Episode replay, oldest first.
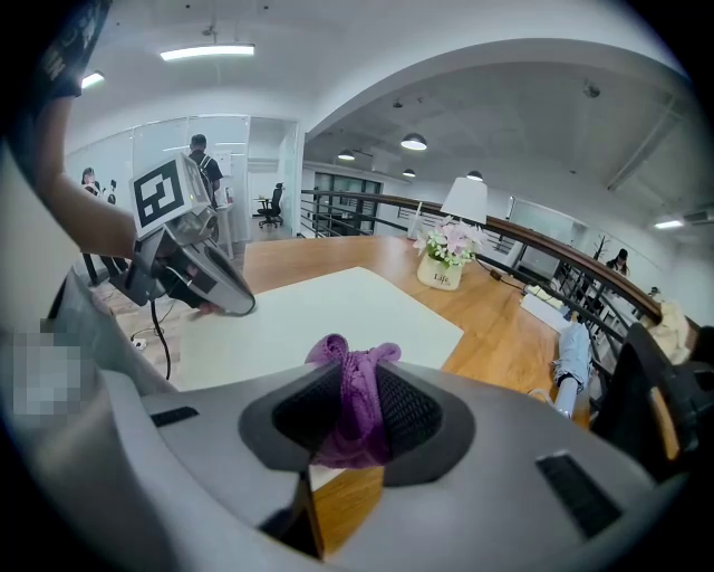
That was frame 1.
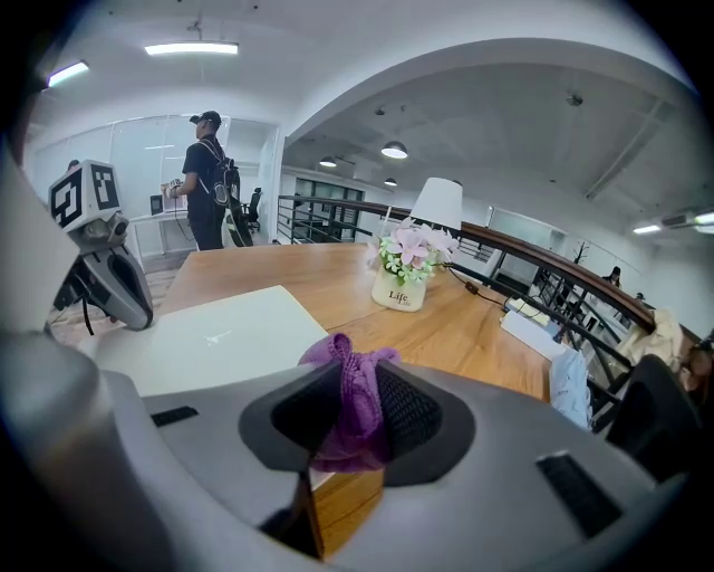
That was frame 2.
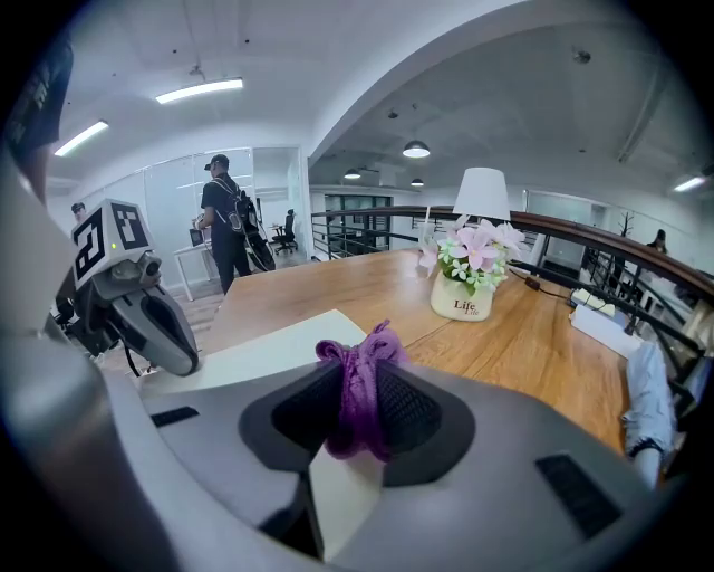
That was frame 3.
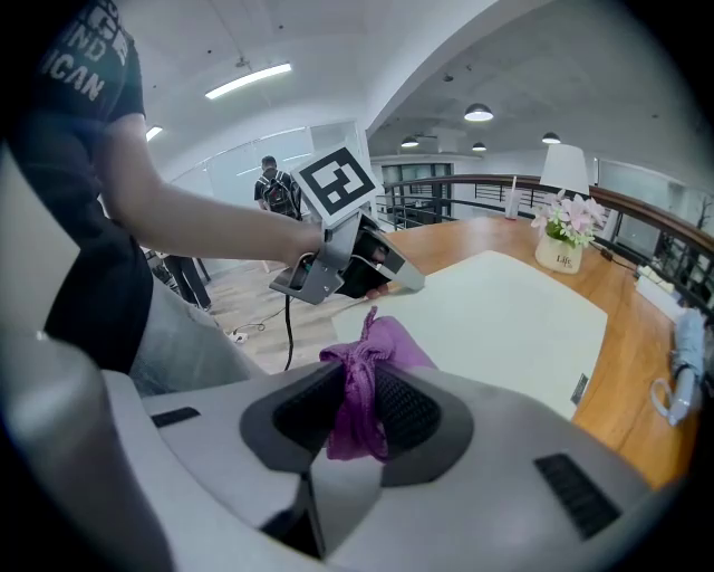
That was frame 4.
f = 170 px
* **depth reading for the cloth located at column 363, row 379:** 10.3 cm.
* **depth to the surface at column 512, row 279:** 20.6 cm.
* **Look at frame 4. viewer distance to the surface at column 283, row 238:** 18.0 cm.
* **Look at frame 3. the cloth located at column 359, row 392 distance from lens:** 10.2 cm.
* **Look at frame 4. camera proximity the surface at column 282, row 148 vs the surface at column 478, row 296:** The surface at column 478, row 296.
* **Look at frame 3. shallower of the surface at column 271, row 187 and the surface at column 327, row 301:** The surface at column 327, row 301.
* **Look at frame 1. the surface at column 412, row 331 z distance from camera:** 21.7 cm.
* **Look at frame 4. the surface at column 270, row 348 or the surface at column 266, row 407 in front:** The surface at column 266, row 407.
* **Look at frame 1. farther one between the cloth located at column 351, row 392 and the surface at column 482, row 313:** The surface at column 482, row 313.
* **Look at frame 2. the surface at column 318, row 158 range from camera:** 442.4 cm.
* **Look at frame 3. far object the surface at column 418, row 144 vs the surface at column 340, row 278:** The surface at column 418, row 144.
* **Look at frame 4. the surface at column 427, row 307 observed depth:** 19.9 cm.
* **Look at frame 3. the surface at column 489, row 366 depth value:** 19.6 cm.
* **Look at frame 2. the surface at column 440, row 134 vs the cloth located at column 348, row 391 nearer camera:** The cloth located at column 348, row 391.
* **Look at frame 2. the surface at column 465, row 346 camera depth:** 29.0 cm.
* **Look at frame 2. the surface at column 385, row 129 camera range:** 322.3 cm.
